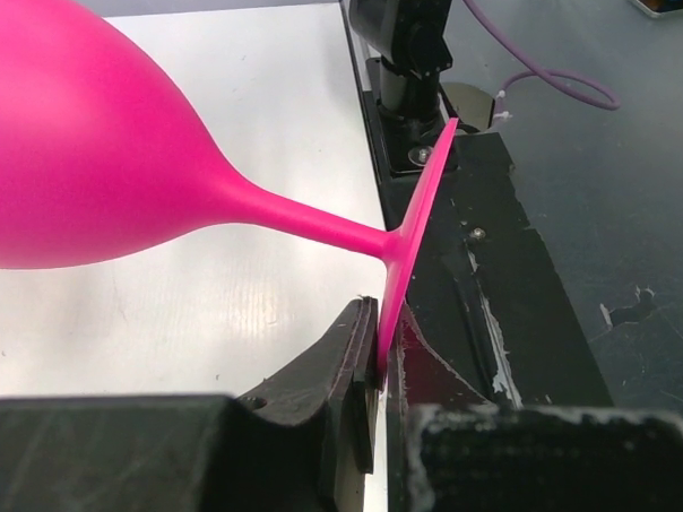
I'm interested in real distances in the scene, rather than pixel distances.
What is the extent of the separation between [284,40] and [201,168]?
566 mm

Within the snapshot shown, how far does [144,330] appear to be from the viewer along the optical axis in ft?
1.321

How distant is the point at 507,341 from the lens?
373mm

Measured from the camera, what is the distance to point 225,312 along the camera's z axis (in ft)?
1.339

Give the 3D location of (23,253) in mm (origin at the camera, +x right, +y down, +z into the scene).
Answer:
(-78, -1, 131)

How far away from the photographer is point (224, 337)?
1.297 feet

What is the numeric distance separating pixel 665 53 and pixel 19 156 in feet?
2.405

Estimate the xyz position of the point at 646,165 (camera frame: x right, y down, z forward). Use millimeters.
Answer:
(320, -95, 479)

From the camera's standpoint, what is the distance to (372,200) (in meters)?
0.470

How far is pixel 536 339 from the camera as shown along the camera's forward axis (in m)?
0.372

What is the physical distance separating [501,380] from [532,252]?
12.6 cm

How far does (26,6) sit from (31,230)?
52 millimetres

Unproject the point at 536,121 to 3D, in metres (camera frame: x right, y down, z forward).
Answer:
(0.218, -0.151, 0.526)

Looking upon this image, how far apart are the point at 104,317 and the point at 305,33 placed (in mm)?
440

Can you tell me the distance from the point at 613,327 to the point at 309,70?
1.456 ft

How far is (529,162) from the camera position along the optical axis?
48.9cm

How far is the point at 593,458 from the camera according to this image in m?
0.029

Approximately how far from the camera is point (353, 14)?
0.440 m

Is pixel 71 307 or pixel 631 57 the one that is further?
pixel 631 57

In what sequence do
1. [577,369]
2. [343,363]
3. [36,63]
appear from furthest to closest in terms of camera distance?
[577,369] → [36,63] → [343,363]

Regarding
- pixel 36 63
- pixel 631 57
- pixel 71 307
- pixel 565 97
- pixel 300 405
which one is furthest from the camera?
pixel 631 57

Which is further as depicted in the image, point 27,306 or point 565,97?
point 565,97
